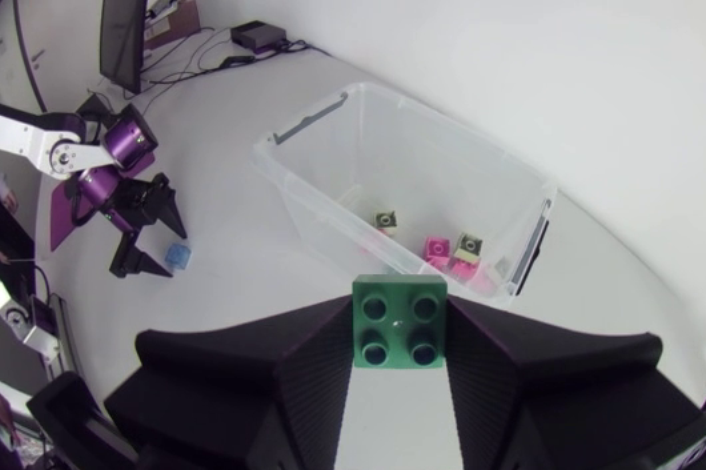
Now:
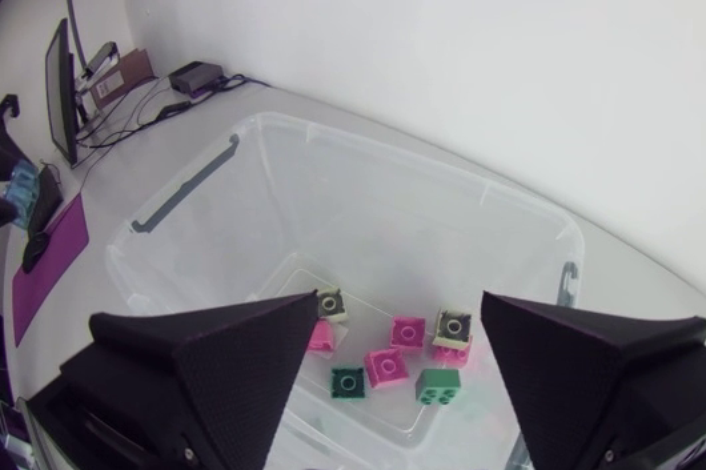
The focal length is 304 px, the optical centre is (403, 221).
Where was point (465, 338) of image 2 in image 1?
[477, 255]
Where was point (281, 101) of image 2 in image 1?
[341, 70]
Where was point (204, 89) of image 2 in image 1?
[267, 48]
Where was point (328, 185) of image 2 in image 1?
[404, 138]
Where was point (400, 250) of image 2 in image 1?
[442, 188]
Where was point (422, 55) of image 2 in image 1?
[469, 57]
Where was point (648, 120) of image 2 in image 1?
[629, 134]
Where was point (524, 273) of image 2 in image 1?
[519, 209]
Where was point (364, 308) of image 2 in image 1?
[404, 228]
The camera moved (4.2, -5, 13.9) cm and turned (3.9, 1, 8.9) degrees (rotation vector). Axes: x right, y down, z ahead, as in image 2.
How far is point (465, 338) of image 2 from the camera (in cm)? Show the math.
Match in image 1: (477, 255)
Lens distortion: too large to triangulate
Depth ~ 25.2 cm
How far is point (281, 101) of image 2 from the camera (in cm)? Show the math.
Match in image 1: (341, 70)
Lens distortion: too large to triangulate
Depth ~ 61.6 cm
